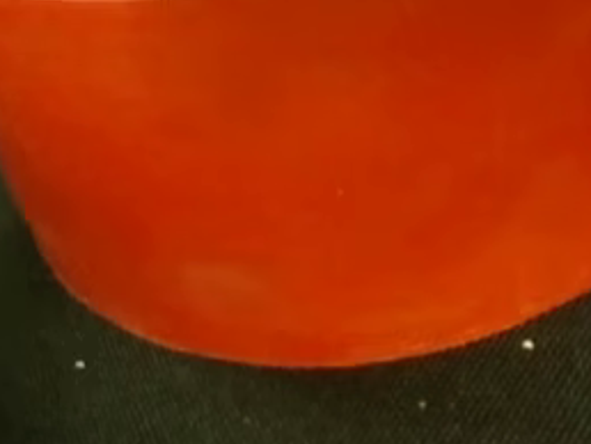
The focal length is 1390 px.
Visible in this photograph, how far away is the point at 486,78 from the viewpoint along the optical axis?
0.127 m

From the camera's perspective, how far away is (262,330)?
0.485 feet

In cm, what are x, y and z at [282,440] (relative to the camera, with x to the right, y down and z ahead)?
(-0.1, 2.3, 14.4)

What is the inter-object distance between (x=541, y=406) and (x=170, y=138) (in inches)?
1.79

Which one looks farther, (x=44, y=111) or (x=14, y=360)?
(x=14, y=360)

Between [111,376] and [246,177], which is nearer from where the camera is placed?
[246,177]

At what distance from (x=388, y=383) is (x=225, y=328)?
0.060 ft

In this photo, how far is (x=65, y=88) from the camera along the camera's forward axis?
0.132m

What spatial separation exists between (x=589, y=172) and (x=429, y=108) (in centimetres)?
2.2

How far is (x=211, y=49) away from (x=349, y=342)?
39mm

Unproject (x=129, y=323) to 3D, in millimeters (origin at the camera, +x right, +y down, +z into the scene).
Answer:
(-19, 12, 159)

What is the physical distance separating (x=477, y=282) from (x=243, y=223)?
2.5cm

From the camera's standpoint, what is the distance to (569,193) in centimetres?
14.0

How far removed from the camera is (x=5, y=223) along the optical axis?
0.179 metres

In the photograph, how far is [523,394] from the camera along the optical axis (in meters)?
0.142

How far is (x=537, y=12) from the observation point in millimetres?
125

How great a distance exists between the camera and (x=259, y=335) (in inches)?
5.84

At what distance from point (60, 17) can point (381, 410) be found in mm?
52

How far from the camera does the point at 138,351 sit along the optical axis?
0.517 feet

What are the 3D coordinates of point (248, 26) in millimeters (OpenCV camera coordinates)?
(-4, -17, 120)
